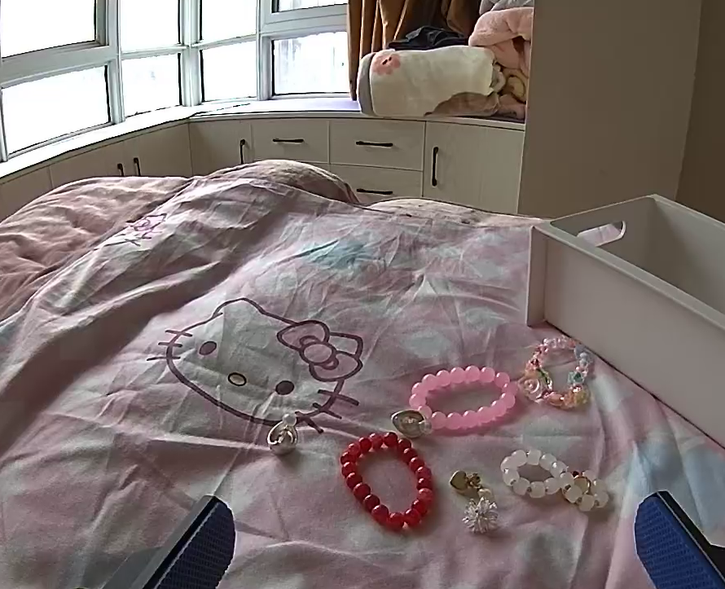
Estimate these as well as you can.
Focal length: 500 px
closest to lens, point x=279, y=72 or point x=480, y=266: point x=480, y=266
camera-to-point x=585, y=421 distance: 0.320 metres
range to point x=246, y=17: 2.355 metres
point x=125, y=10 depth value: 2.102 metres
